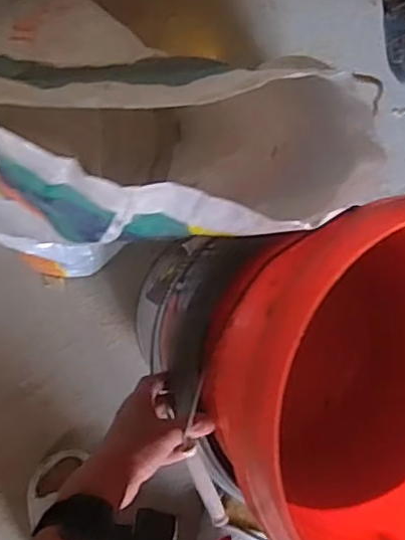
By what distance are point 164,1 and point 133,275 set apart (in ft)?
1.283

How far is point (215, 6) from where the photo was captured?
901mm

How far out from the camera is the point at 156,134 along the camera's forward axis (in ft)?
2.599

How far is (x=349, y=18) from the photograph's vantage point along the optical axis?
0.941 meters

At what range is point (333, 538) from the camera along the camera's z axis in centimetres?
52.1

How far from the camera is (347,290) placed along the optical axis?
0.753m

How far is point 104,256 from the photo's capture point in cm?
88.1

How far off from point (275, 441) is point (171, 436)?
137mm

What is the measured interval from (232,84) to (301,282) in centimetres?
13.6

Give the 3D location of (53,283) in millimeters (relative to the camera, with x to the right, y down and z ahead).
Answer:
(-212, 19, 908)

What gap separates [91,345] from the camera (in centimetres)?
92.2

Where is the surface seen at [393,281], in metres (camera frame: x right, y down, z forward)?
(0.217, 0.013, 0.699)

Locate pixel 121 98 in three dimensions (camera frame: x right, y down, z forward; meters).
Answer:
(-0.047, -0.101, 0.371)

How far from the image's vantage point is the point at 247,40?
0.910 meters

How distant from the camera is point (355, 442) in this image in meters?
0.759
